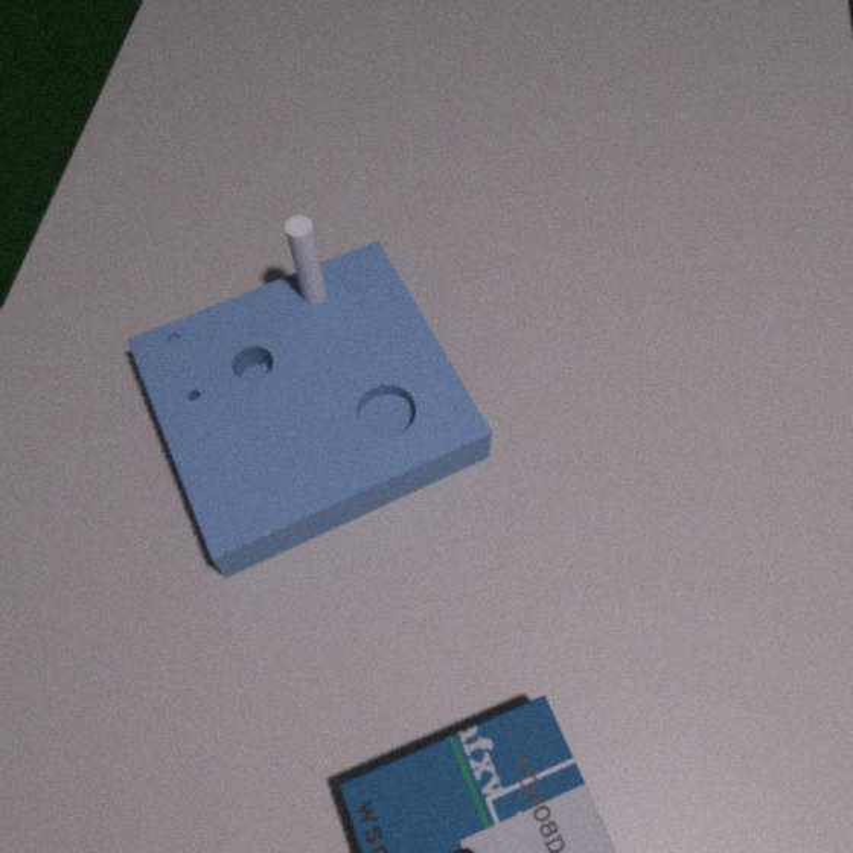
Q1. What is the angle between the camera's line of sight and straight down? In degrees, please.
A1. approx. 27 degrees

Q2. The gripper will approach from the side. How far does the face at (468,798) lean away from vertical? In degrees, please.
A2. approx. 90 degrees

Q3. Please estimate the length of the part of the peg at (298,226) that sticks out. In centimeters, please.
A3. approx. 6 cm

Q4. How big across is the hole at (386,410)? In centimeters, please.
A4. approx. 3 cm

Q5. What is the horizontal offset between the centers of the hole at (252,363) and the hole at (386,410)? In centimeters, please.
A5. approx. 8 cm

